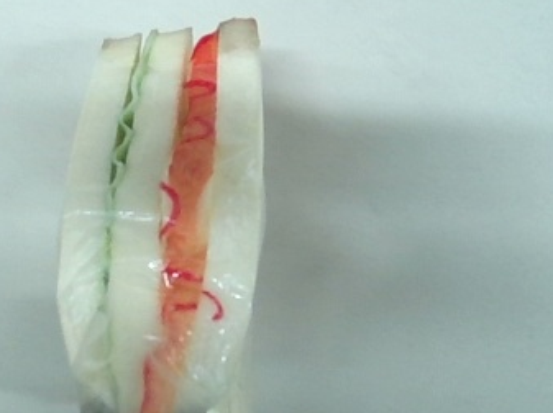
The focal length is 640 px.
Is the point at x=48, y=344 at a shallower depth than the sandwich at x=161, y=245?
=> no
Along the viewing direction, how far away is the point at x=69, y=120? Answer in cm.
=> 23.3
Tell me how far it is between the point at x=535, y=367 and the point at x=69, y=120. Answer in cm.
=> 22.4
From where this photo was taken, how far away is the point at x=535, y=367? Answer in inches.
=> 11.5
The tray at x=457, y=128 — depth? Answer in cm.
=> 25.3
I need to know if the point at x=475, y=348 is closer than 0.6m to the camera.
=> yes
